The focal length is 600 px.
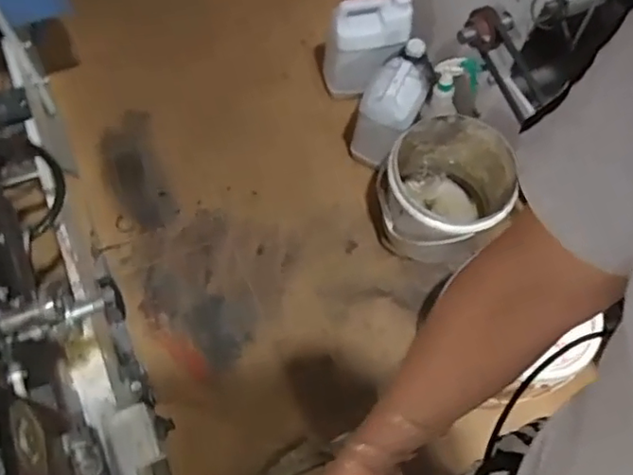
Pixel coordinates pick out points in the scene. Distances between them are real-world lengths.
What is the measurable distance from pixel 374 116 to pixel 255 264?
0.43 metres

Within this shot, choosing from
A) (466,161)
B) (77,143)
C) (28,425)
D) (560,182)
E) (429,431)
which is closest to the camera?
(560,182)

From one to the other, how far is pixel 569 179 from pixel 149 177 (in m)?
1.25

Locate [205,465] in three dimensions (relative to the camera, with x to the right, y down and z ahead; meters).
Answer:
(-0.214, 0.440, 1.180)

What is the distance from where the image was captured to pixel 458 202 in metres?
1.37

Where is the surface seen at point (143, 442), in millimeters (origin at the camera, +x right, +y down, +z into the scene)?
(-275, 325, 969)

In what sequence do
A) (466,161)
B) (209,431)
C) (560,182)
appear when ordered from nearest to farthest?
1. (560,182)
2. (209,431)
3. (466,161)

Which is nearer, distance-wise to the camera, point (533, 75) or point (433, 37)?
point (433, 37)

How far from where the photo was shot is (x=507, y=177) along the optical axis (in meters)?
1.28

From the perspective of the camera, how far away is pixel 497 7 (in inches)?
45.30

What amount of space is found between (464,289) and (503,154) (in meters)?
0.94

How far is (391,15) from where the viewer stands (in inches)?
52.82

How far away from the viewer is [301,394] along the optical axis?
1275 millimetres

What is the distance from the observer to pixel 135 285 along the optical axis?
4.437ft

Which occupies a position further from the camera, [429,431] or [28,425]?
[28,425]

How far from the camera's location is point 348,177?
60.97 inches

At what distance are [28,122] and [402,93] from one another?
759mm

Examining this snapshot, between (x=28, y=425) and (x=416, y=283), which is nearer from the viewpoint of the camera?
(x=28, y=425)

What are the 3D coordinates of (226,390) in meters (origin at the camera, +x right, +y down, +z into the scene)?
(-0.185, 0.315, 1.252)

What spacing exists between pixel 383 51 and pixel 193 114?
1.746 ft

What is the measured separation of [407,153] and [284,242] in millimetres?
353

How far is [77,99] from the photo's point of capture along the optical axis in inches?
59.08

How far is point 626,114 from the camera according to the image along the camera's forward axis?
22.8 centimetres
